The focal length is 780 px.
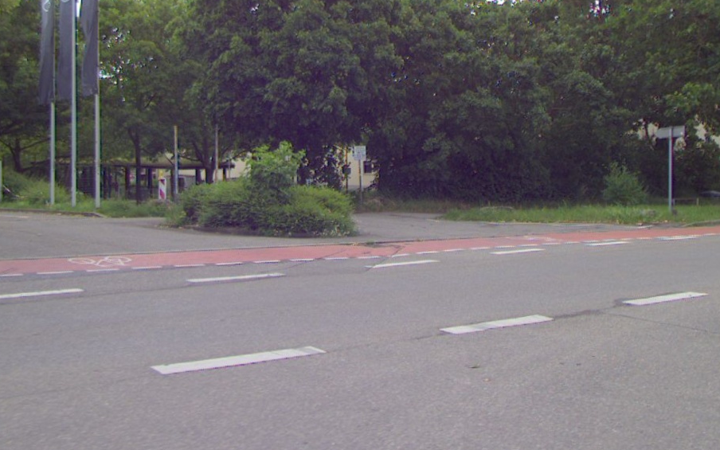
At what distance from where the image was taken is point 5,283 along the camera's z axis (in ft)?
31.6

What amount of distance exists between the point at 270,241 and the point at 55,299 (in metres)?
7.10

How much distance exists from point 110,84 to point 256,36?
79.7 feet

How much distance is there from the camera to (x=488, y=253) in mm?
14038

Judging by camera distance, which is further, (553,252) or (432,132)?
(432,132)

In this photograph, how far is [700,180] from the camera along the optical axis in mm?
45175

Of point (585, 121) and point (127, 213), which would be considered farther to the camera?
point (585, 121)

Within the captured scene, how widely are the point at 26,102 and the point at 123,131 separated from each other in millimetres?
12944

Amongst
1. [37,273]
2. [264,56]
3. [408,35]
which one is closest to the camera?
[37,273]

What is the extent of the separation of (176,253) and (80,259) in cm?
168

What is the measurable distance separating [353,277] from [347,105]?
21.5 m

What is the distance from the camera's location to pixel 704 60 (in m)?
33.2

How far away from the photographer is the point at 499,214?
2550cm

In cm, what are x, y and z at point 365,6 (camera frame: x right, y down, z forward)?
(15, -775, 2861)

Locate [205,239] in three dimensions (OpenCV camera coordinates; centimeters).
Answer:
(-305, 28, 1522)

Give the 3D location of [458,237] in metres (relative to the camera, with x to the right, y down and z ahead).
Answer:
(2.06, 0.25, 16.99)

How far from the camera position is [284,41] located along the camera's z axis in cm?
2732

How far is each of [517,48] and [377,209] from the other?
32.3 ft

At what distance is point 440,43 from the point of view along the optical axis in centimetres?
3111

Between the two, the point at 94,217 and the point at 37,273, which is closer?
the point at 37,273

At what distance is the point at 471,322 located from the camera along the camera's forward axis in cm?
801

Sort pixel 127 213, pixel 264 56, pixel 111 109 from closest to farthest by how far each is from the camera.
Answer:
pixel 127 213, pixel 264 56, pixel 111 109

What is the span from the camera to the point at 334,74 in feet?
107
